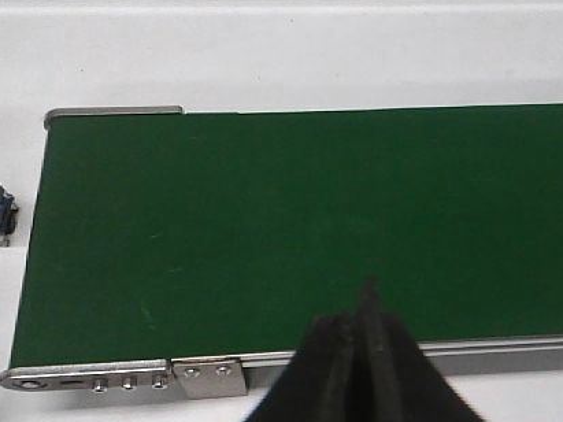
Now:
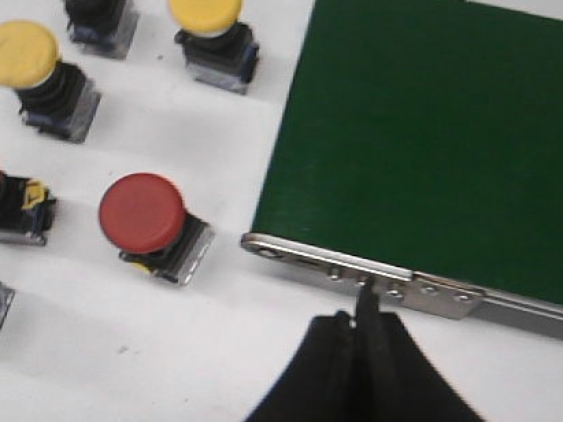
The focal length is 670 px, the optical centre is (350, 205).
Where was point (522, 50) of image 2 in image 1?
[239, 143]
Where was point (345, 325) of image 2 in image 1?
on the gripper
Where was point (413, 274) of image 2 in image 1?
[169, 362]
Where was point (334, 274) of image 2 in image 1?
[98, 385]
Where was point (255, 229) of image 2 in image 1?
[13, 365]
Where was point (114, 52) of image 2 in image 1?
out of view
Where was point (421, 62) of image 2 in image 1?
[151, 174]
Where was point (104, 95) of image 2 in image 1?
out of view
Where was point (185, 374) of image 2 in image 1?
out of view
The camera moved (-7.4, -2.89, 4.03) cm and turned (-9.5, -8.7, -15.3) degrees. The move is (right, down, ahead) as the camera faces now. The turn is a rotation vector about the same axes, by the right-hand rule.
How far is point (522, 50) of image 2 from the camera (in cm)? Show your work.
Same point in image 1: (239, 143)
Lens distortion: small
Corrected for the turn = (239, 143) rotated by (9.5, 8.7, 15.3) degrees = (375, 16)
Disparity in x = 375 − 522 = -147 px
Pixels from centre = 375 − 350 = 25 px
Depth = (focal length × move right − pixels from centre × move ahead) ÷ disparity = (670 × (-7.4) − 25 × 4.03) ÷ (-147) = (-4958 − 100.75) ÷ (-147) = -5058.75 ÷ (-147) = 34.4 cm
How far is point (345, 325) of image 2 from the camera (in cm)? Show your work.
Same point in image 1: it moves with the camera, so can't triangulate
Depth ≈ 11.3 cm
